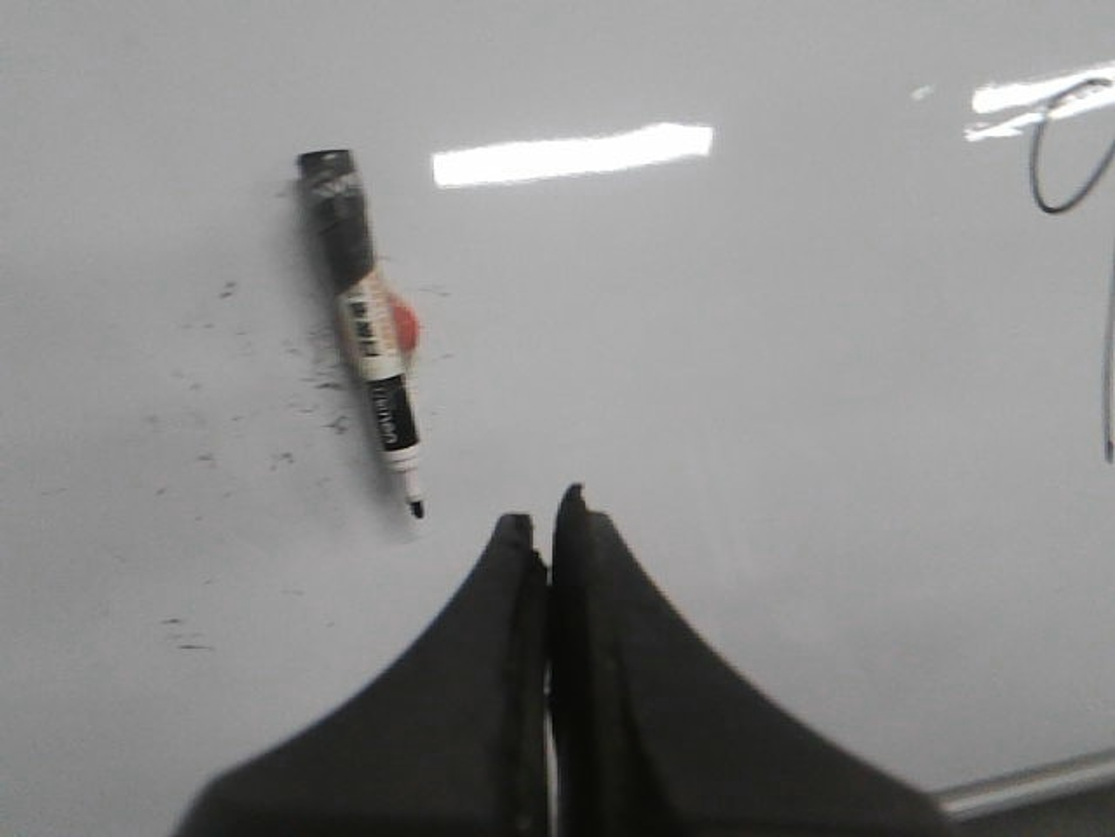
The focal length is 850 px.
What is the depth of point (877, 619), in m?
0.40
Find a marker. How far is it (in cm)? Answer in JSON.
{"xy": [331, 178], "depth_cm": 28.7}
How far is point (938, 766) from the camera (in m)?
0.42
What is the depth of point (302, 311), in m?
0.33
